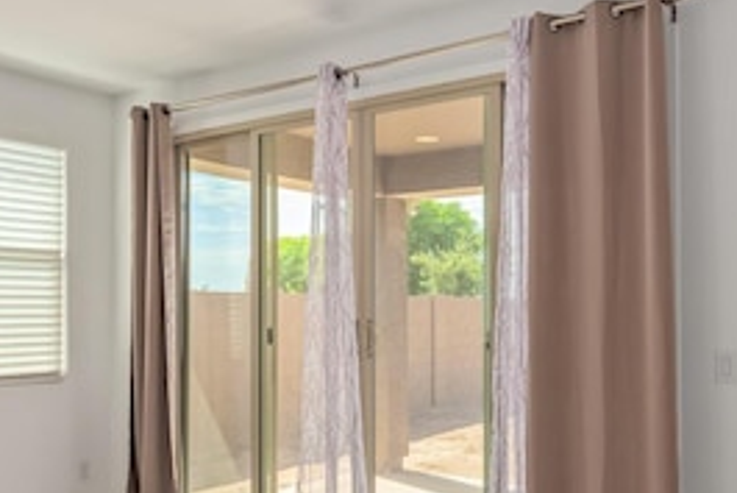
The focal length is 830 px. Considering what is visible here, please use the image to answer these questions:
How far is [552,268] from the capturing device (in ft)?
10.9

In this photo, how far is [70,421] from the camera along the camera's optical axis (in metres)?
5.00

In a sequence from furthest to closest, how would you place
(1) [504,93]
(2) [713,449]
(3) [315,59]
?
(3) [315,59], (1) [504,93], (2) [713,449]

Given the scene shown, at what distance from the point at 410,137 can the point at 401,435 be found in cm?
143

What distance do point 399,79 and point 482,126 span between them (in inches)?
20.0

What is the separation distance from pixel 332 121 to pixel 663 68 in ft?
5.19

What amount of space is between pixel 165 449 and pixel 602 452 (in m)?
2.67

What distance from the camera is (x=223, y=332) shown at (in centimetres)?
474

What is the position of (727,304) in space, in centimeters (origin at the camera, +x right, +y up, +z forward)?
(133, -22, 307)

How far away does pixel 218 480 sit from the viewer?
4.73m

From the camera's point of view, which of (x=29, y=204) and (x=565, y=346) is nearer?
(x=565, y=346)

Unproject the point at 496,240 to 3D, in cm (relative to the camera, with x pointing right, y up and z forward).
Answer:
(55, 2, 360)

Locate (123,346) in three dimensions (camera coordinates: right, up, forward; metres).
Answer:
(-1.54, -0.64, 5.22)

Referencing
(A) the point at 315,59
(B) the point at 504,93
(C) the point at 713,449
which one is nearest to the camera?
(C) the point at 713,449

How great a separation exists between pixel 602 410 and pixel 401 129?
1.65 m

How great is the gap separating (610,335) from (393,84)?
162cm

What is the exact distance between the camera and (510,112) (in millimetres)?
3469

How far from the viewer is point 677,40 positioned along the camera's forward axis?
10.6ft

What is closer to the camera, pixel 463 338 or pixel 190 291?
pixel 463 338

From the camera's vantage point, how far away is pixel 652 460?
299cm

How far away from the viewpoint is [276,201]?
4561 millimetres

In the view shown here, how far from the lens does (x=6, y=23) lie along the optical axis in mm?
3998

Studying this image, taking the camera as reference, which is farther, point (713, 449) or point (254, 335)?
point (254, 335)
